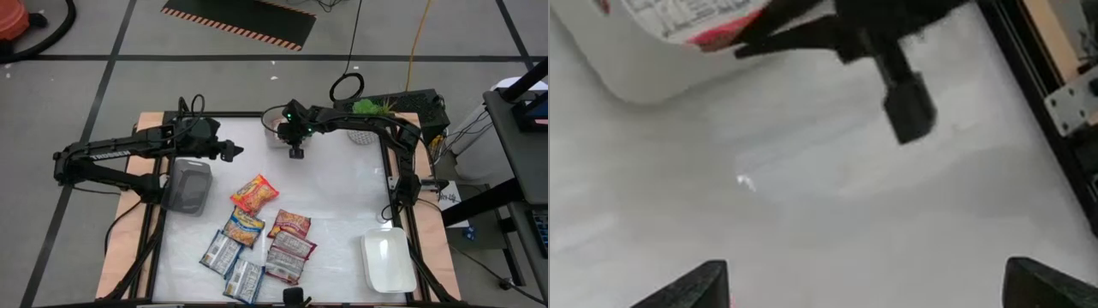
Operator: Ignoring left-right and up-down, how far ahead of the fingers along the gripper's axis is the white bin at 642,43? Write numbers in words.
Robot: eight inches
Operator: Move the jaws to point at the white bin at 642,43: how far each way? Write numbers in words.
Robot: left by four inches; up by one inch
